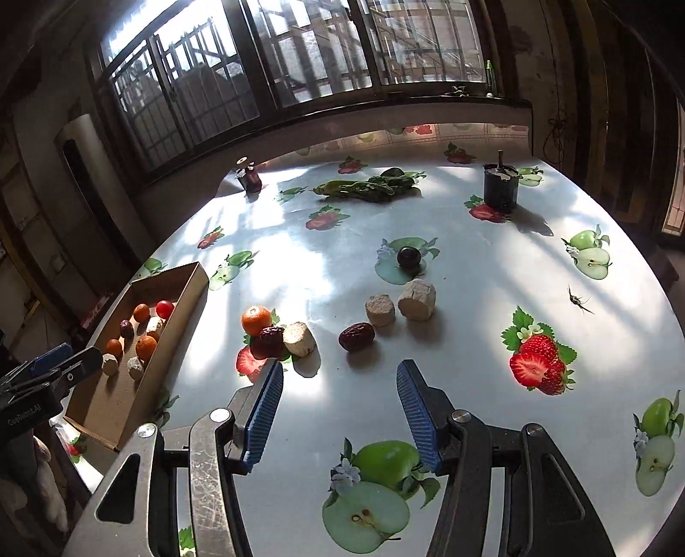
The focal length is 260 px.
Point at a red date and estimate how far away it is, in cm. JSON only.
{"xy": [356, 336], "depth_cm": 22.3}
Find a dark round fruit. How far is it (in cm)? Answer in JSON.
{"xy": [409, 257], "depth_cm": 28.4}
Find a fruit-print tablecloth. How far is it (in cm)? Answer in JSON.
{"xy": [471, 300], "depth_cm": 23.8}
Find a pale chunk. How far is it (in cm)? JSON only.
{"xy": [299, 339], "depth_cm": 23.2}
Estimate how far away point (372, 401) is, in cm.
19.7
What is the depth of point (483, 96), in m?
0.832
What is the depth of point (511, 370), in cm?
17.7
